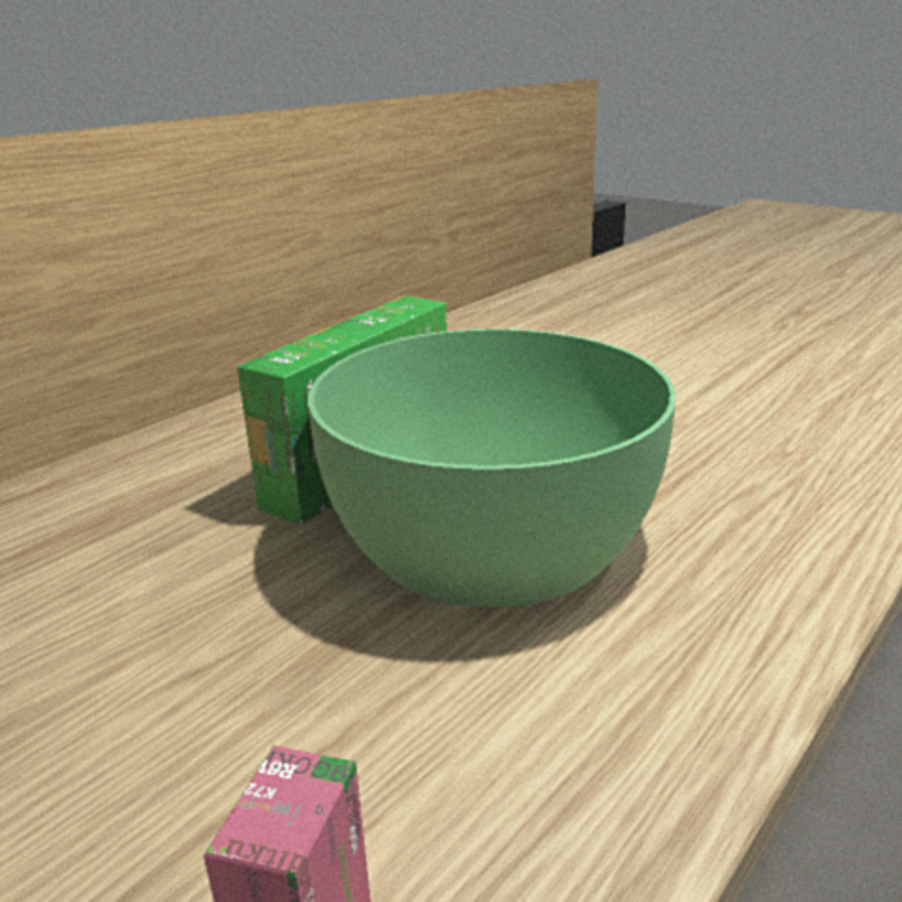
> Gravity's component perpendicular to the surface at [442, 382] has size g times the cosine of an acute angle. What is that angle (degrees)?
83 degrees
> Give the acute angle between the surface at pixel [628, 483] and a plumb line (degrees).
4 degrees
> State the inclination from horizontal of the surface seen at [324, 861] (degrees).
90 degrees
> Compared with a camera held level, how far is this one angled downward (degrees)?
26 degrees
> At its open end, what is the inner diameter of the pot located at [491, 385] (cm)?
19.6 centimetres
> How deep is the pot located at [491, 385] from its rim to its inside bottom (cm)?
9.5 centimetres
